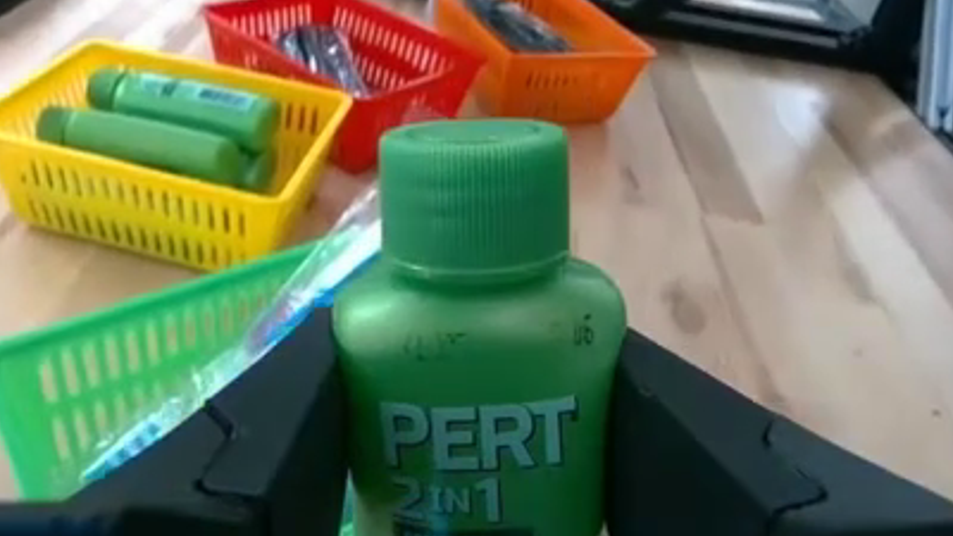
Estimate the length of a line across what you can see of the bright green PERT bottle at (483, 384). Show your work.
Actual size ≈ 3.0 cm
Edge pixels: (346, 384), (611, 384)
Apparent size = 611 - 346 = 265 px
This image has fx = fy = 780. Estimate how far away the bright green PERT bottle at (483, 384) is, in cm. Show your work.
Depth = focal length * actual size / apparent size = 780 * 3.0 / 265 = 8.8 cm
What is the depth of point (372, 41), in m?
0.530
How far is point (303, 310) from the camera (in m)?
0.257
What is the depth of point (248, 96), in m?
0.389
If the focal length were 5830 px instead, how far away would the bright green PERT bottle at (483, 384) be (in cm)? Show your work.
Depth = focal length * actual size / apparent size = 5830 * 3.0 / 265 = 66.0 cm
